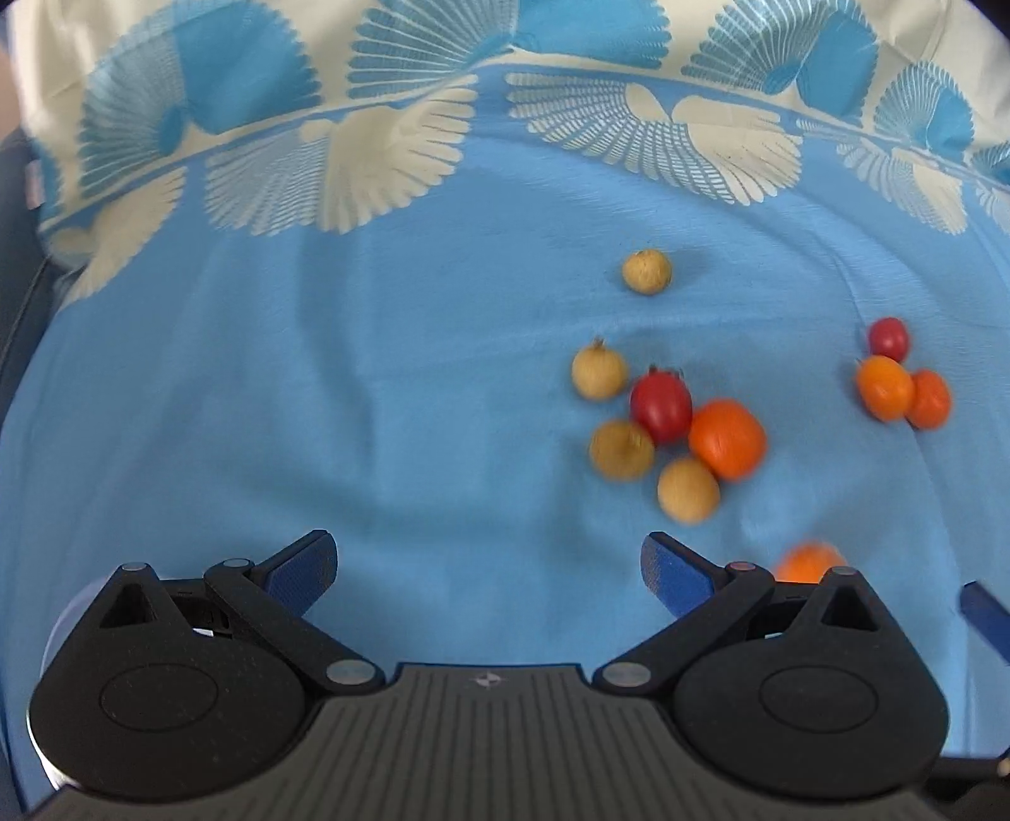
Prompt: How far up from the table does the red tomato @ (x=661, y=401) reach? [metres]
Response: 0.021m

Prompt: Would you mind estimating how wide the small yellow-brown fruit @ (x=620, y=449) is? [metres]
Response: 0.028m

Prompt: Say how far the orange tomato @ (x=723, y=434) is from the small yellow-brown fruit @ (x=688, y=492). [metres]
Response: 0.029m

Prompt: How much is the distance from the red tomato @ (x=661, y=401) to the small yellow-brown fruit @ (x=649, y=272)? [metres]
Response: 0.077m

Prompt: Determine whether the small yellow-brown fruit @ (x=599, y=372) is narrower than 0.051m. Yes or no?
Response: Yes

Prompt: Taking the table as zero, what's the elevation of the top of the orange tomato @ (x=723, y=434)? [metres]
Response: 0.028m

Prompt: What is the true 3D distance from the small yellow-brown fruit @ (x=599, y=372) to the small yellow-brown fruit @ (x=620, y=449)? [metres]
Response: 0.039m

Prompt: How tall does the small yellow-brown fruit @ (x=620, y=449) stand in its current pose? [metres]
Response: 0.018m

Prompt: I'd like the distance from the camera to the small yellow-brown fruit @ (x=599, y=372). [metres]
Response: 0.209m

